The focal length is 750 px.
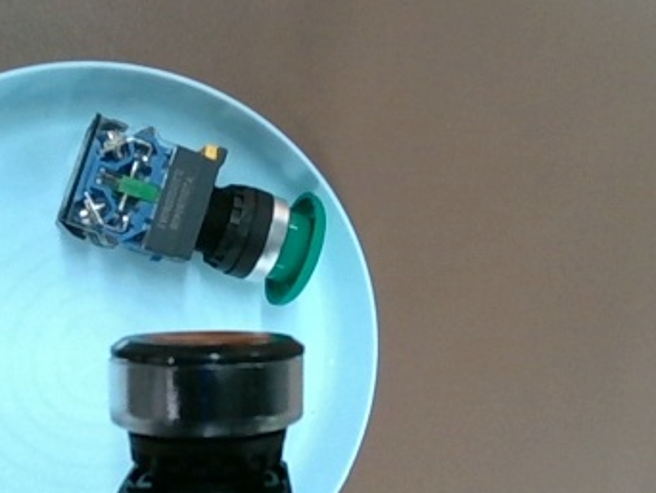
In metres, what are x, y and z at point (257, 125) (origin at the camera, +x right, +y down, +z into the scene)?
(-0.022, -0.038, 0.236)

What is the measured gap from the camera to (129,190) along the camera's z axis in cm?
21.1

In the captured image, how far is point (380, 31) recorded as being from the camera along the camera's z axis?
0.275 metres

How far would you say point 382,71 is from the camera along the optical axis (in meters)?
0.276

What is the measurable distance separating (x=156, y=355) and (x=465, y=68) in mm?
207

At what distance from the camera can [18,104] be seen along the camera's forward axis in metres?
0.214

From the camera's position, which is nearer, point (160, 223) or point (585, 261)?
point (160, 223)

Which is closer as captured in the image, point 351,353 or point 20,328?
point 20,328

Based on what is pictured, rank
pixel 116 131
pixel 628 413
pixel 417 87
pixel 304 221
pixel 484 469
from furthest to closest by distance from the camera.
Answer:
pixel 628 413 → pixel 484 469 → pixel 417 87 → pixel 304 221 → pixel 116 131

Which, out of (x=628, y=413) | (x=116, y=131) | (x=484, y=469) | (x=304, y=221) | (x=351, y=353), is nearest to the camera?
(x=116, y=131)

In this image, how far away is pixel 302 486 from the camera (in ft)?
0.845

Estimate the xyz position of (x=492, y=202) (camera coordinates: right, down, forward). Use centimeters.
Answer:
(6.4, -1.7, 29.9)

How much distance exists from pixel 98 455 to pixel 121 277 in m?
0.059

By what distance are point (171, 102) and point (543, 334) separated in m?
0.180

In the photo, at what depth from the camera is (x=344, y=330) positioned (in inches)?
10.25

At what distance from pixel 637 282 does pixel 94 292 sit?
9.15 inches

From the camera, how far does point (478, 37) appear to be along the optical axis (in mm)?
293

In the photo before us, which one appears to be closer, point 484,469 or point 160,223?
point 160,223

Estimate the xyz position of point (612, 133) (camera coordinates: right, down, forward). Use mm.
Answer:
(118, -47, 324)

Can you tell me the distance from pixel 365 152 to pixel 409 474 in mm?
125

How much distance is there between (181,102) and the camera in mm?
230

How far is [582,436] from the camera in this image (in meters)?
0.325

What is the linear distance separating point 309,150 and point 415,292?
0.068 meters
